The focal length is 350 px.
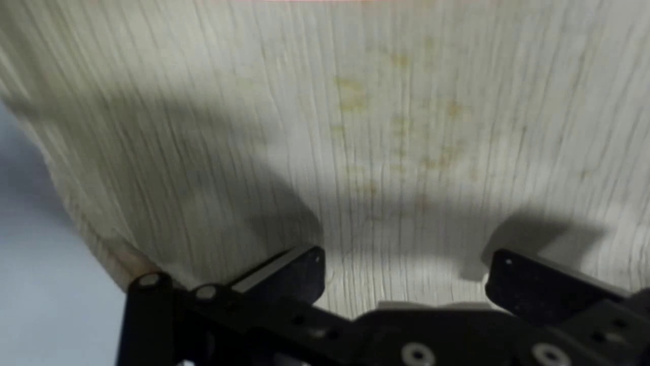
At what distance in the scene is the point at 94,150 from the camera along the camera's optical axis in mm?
130

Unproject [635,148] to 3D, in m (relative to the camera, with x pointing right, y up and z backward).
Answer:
(0.110, 0.012, -0.121)

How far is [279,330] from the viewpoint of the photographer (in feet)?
0.265

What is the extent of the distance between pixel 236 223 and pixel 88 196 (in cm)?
5.6

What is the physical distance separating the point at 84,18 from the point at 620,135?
0.601 ft

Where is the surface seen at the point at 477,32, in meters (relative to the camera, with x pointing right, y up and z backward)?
(0.050, 0.048, -0.110)

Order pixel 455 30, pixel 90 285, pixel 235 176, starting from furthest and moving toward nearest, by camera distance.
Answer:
pixel 90 285, pixel 235 176, pixel 455 30

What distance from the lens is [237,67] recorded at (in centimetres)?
11.8

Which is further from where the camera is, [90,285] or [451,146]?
[90,285]

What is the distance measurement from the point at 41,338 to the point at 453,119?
8.23 inches

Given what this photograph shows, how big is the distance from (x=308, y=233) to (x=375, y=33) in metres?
0.079

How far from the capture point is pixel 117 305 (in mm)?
157

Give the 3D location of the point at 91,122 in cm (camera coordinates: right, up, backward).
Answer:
(-8.3, 2.2, -12.6)

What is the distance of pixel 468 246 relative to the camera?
0.143 meters

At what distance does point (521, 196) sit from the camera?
0.431ft

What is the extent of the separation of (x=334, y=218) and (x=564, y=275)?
7.8cm

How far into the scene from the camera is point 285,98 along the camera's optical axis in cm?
12.1

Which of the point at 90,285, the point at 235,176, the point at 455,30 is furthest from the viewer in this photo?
the point at 90,285

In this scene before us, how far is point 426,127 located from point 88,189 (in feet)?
0.417

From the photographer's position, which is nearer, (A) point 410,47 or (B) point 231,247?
(A) point 410,47

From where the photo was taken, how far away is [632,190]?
0.128m

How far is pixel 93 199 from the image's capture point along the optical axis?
0.132 meters

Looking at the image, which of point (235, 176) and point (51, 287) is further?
point (51, 287)
